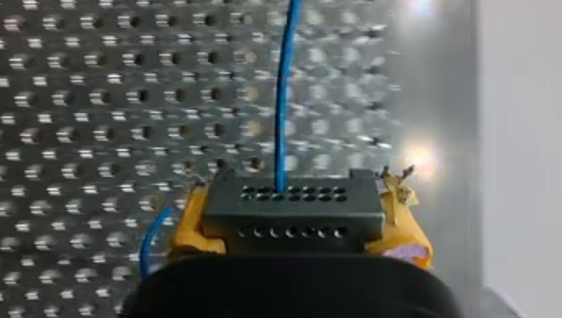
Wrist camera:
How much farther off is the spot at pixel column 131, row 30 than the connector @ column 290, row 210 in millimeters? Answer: Around 165 mm.
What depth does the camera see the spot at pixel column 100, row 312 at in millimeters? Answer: Around 295 mm.
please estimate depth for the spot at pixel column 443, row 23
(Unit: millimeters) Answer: Around 287 mm.
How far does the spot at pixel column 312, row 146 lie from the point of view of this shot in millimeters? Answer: Around 291 mm.
